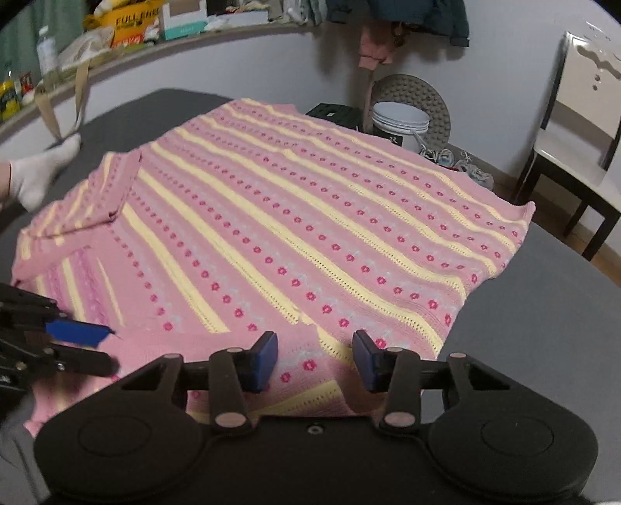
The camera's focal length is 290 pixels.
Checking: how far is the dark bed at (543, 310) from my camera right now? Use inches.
6.8 in

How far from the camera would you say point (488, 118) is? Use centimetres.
105.2 cm

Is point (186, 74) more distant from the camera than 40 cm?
yes

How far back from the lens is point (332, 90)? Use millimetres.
1271 mm

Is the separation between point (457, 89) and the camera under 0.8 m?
no

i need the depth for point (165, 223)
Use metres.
0.227 m

